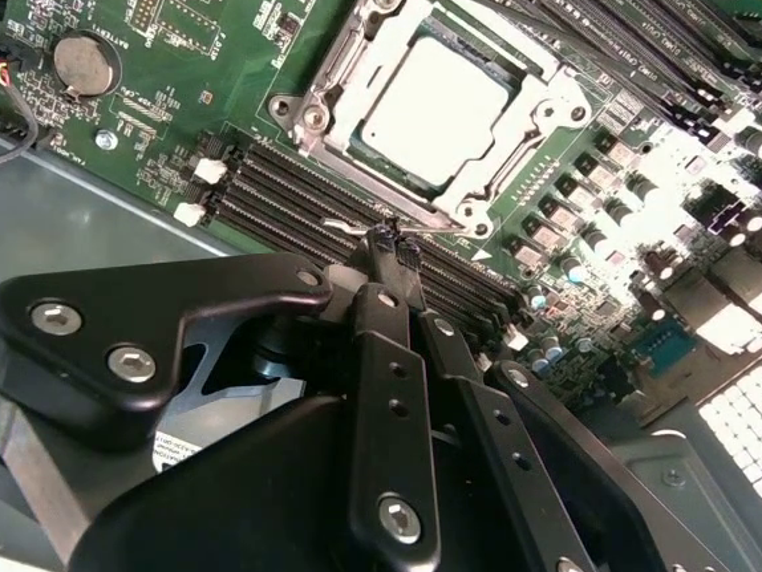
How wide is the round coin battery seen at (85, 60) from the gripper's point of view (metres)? 0.023 m
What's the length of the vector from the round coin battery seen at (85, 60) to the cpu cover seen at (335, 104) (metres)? 0.088 m
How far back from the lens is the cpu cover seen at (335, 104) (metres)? 0.188 m
